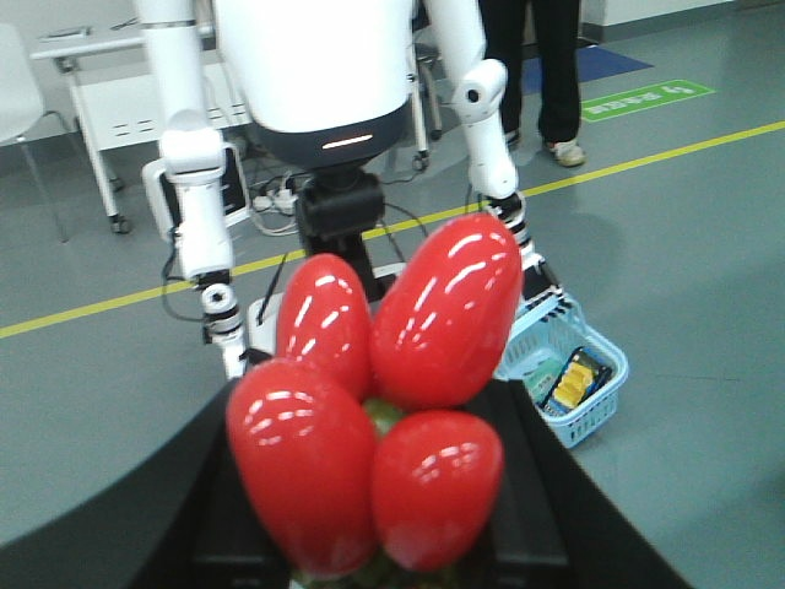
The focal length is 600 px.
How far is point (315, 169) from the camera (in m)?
1.047
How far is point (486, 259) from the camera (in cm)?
11.0
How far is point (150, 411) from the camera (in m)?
1.743
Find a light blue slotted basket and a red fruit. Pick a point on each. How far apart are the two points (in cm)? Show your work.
Light blue slotted basket: pixel (541, 338), depth ≈ 138.4 cm
Red fruit: pixel (301, 436), depth ≈ 8.7 cm
Offset across the image ≈ 41.1 cm
Depth offset = 138.4 − 8.7 = 129.7 cm
Distance = √(offset across the image² + depth offset²) = √(41.1² + 129.7²) = 136.1 cm
